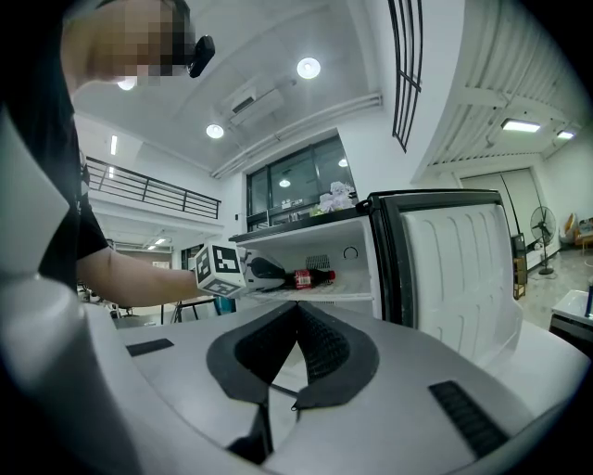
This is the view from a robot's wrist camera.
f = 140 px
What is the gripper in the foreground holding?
Nothing that can be seen
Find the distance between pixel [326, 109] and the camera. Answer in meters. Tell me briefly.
Along the camera's viewing axis, pixel [326, 109] is 2.97 m out.
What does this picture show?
A fisheye view from a gripper shows a person reaching toward an open white-lined fridge with a bottle inside, in a large indoor room.
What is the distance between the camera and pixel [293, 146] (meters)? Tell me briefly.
Pixel [293, 146] sits 3.80 m from the camera.
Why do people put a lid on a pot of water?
A lid traps heat so the water boils faster.
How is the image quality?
Fairly clear, with fisheye distortion and dark corners
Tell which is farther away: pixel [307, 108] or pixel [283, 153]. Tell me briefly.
From the camera's viewpoint, the farther of pixel [307, 108] and pixel [283, 153] is pixel [283, 153].
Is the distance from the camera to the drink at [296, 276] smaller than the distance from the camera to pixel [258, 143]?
yes
